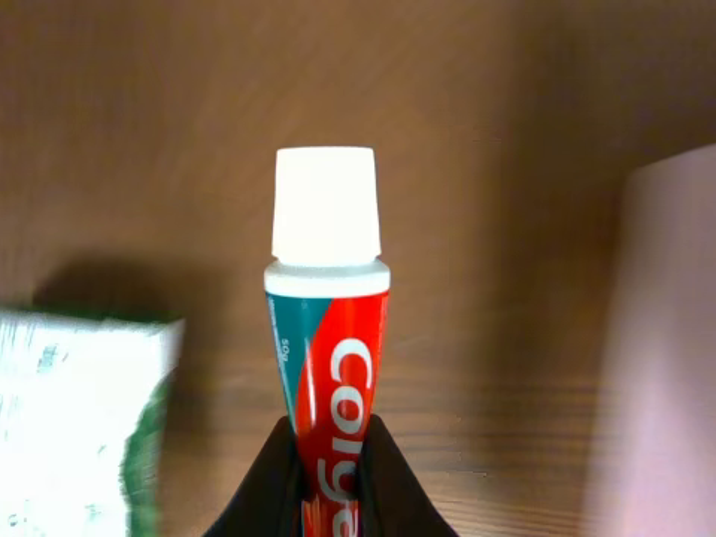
1. Which is the closer of the two, pixel (x=142, y=370) or pixel (x=434, y=75)?
pixel (x=142, y=370)
2. distance pixel (x=333, y=388) and pixel (x=519, y=285)
(in cm) Round it. Number only.
12
3. Straight-line distance, pixel (x=434, y=75) to pixel (x=142, y=370) (cm)? Round it. Number only.
14
4. Which is the far one, pixel (x=519, y=285) or pixel (x=333, y=388)?
pixel (x=519, y=285)
5. Say how far pixel (x=612, y=418) is from pixel (x=543, y=93). (in cm) Round it. Number only.
12
6. Quick one: depth of pixel (x=543, y=93) (cm)? Round it. Number only.
18
7. Give me the depth of pixel (x=612, y=418). (in cm) Round it. Number only.
18
